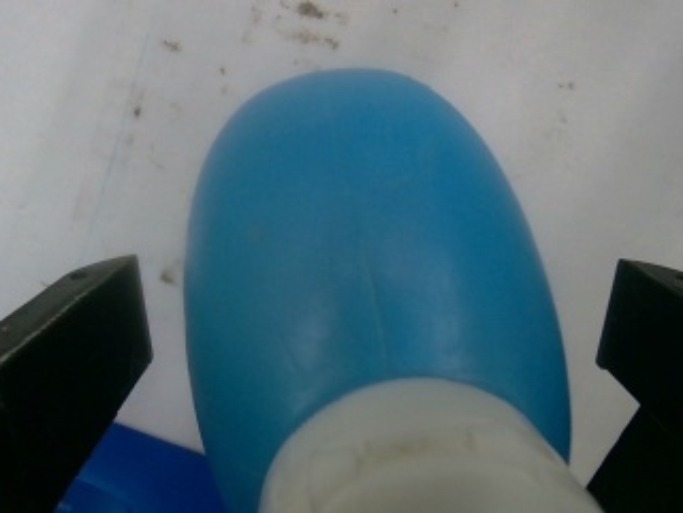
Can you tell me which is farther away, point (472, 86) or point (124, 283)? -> Probably point (472, 86).
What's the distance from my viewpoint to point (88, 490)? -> 19.1 cm.
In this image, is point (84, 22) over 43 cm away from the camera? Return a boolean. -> False
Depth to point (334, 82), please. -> 6.4 cm from the camera.
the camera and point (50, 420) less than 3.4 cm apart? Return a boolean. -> False
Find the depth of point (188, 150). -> I'd estimate 20.5 cm.
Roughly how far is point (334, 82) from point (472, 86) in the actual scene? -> My estimate is 16.3 cm.
